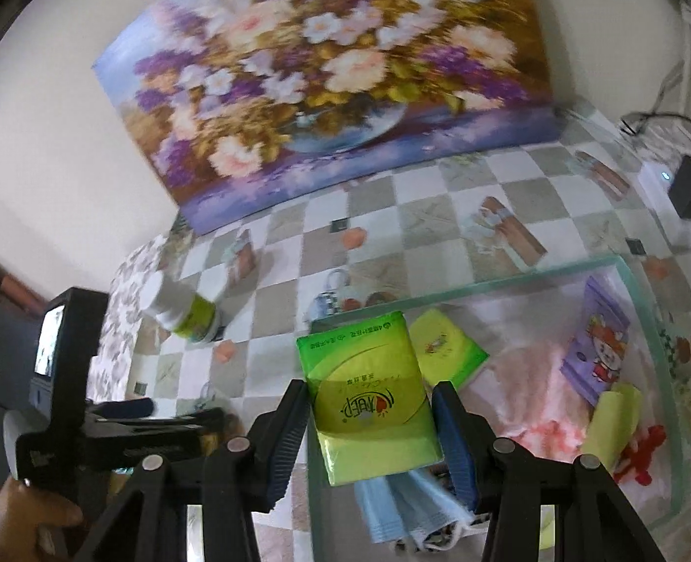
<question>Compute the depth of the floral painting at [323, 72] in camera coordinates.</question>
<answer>30.5 cm</answer>
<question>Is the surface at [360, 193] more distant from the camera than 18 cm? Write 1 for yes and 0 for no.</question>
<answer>1</answer>
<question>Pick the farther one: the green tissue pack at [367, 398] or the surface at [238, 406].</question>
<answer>The surface at [238, 406]</answer>
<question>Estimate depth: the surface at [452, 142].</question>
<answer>35.0 cm</answer>
